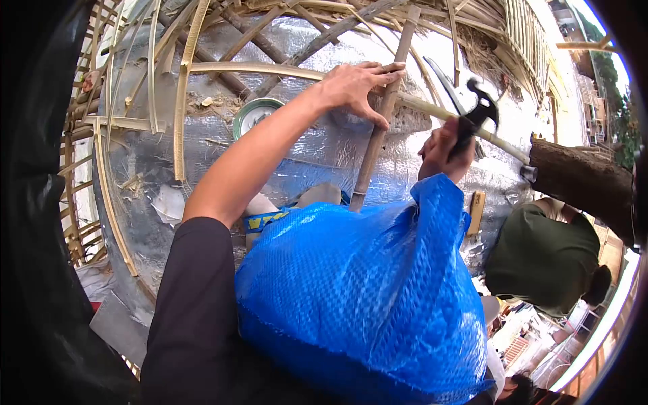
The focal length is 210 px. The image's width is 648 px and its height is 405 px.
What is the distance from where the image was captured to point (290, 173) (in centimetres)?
45.7

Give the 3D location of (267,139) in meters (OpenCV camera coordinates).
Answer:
(-0.083, -0.076, 0.250)

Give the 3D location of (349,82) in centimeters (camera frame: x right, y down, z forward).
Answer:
(2.9, -19.7, 30.9)

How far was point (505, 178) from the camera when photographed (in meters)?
0.619

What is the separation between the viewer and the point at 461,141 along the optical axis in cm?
22.3

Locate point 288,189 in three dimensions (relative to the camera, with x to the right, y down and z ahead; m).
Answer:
(-0.099, -0.022, 0.466)

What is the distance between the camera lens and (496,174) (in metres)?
0.601

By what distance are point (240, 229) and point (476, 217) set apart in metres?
0.759

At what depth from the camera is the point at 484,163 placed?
582 mm

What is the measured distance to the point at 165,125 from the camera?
0.319m

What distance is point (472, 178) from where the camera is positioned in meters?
0.578

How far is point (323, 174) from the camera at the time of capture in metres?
0.475

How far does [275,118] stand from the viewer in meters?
0.265
